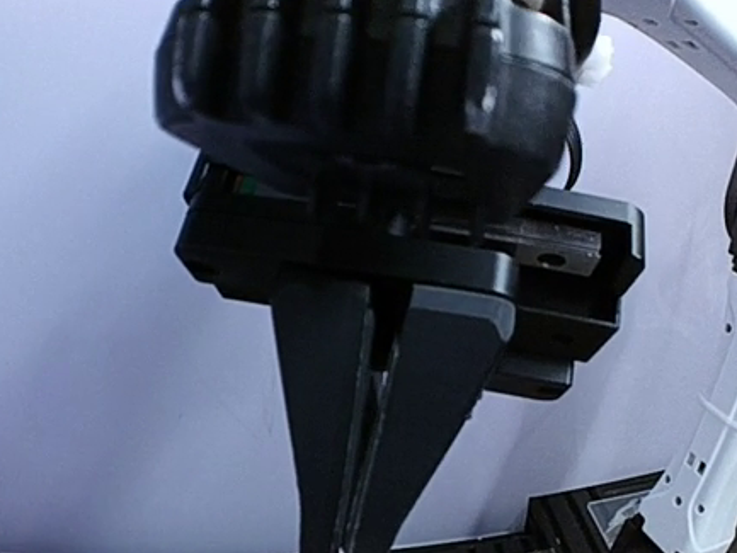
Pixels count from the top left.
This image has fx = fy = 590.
what is distance of the surface at (162,135) to the camera
Answer in mm. Digits only. 447
Find the depth of the surface at (664,385). Answer in mm. Digits only. 574
Guess how far the surface at (630,5) is from the lens. Answer in mm. Digits only. 194
Find the depth of the surface at (91,39). Answer in mm. Digits only. 414
Depth reading at the surface at (79,116)? Answer in mm. Digits only. 433
Judging from the image, how far is the surface at (501,225) from the surface at (664,385)? Answer in mm. Digits only. 559
What is the distance between the surface at (312,264) and the surface at (162,135), measured point to point? Answer in mm. Digits only. 386
